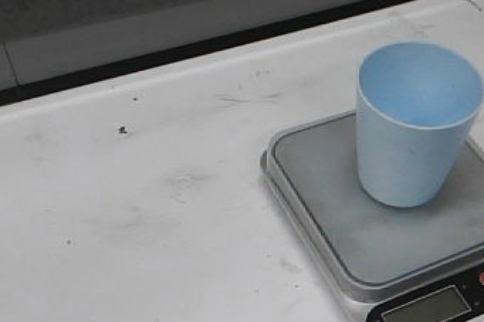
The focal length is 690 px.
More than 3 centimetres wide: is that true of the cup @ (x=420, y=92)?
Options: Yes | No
Yes

